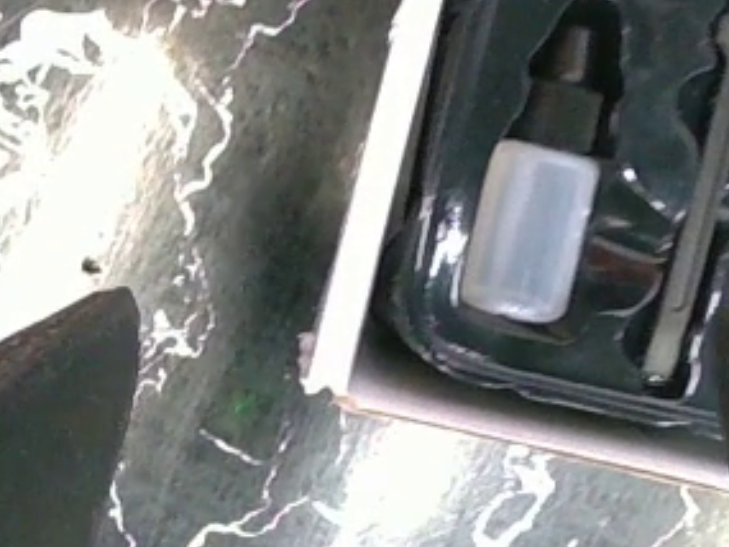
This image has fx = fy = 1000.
Q1. Pixel (95, 190): less than 420 mm from camera? Write 1 for yes and 0 for no.
A1. 1

Q2. What is the distance between the camera and pixel (34, 139)?
A2. 223 mm

Q3. From the camera, how far is pixel (259, 205)?
A3. 227 mm

Q4. Q: distance between pixel (34, 139) and pixel (113, 315)?
A4. 95 mm

